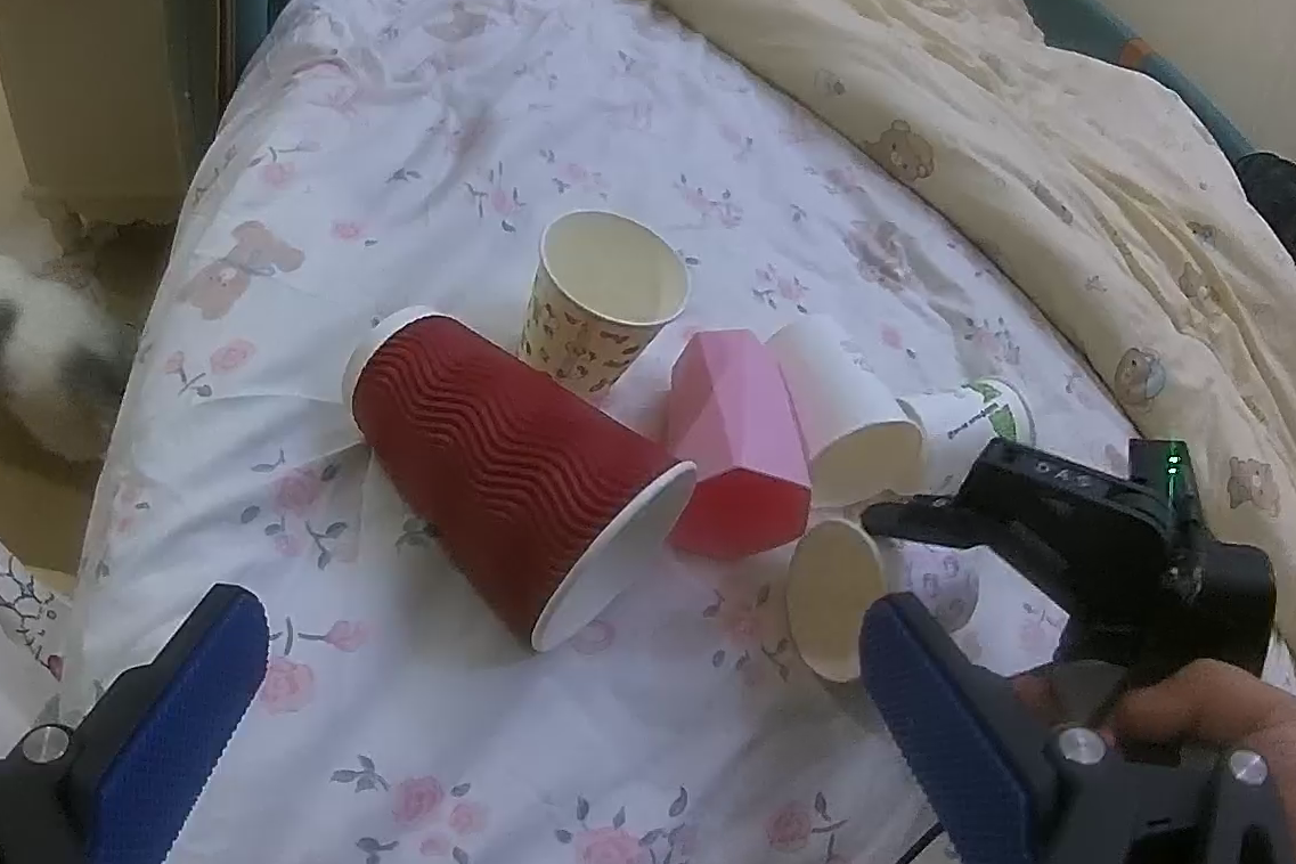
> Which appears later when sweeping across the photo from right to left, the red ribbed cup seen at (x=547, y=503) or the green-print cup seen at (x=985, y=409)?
The red ribbed cup.
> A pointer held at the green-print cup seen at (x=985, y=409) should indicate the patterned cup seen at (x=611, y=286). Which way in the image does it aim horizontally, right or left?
Left.
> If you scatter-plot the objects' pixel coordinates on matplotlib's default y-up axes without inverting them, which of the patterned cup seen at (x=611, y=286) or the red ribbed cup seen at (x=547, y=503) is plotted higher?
The red ribbed cup.
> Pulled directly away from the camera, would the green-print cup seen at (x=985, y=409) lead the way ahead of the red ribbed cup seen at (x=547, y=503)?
Yes.
